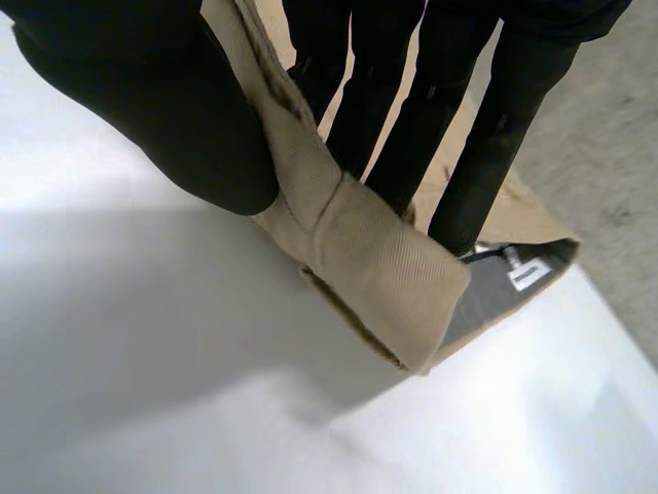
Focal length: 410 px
<question>quick q: the point at <636, 102> under 82 centimetres from the cam?</question>
<answer>yes</answer>
<question>quick q: the point at <488, 373> under 53 centimetres from the cam?</question>
<answer>yes</answer>
<question>quick q: the point at <655, 247> under 20 centimetres from the cam?</question>
<answer>no</answer>
<question>quick q: the point at <487, 404> under 10 centimetres from the cam?</question>
<answer>no</answer>
<question>quick q: the point at <602, 239> under 27 centimetres from the cam?</question>
<answer>no</answer>
<question>quick q: the point at <602, 80> under 20 centimetres from the cam?</question>
<answer>no</answer>
<question>How far off is the point at <412, 430> from whoever took this picture (cm)? A rough figure will do. Write numbers in words.</question>
<answer>seventeen centimetres</answer>
